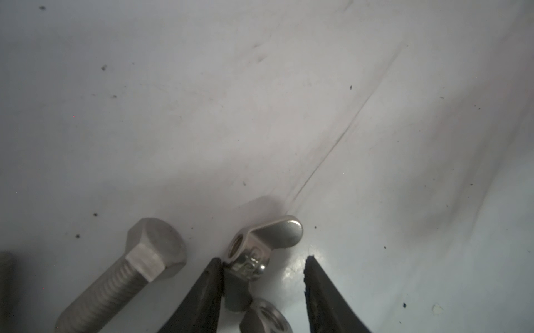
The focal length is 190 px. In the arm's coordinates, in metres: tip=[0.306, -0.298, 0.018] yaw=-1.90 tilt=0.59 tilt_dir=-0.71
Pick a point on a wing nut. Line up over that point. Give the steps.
Wing nut: at (260, 242)
Spot straight below the gripper: (262, 269)
Error right in the picture: about -0.002 m
Error up in the picture: about 0.014 m
Picture right, in the arm's axes = (cos(yaw), sin(yaw)) = (cos(-1.90), sin(-1.90)) = (-0.323, -0.946)
Picture up, in the arm's axes = (-sin(yaw), cos(yaw)) = (0.946, -0.323)
Move = error right * picture right + error up * picture up = -0.002 * (-0.323, -0.946) + 0.014 * (0.946, -0.323) = (0.014, -0.003) m
Target = tip + move = (0.306, -0.298) + (0.014, -0.003) = (0.320, -0.301) m
Distance to move = sqrt(0.014^2 + (-0.003)^2) = 0.014 m
Lined up to begin with (within 0.02 m)? 0.014 < 0.02, so yes
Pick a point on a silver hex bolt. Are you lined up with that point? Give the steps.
Silver hex bolt: at (124, 277)
Spot straight below the gripper: (262, 269)
Error right in the picture: about -0.059 m
Error up in the picture: about 0.007 m (measured in the arm's xy plane; from this camera angle, the point appears below the landing spot)
Picture right, in the arm's axes = (cos(yaw), sin(yaw)) = (cos(-1.90), sin(-1.90)) = (-0.323, -0.946)
Picture up, in the arm's axes = (-sin(yaw), cos(yaw)) = (0.946, -0.323)
Move = error right * picture right + error up * picture up = -0.059 * (-0.323, -0.946) + 0.007 * (0.946, -0.323) = (0.026, 0.054) m
Target = tip + move = (0.306, -0.298) + (0.026, 0.054) = (0.332, -0.244) m
Distance to move = sqrt(0.026^2 + 0.054^2) = 0.060 m
Lined up (within 0.02 m)? 0.060 >= 0.02, so no
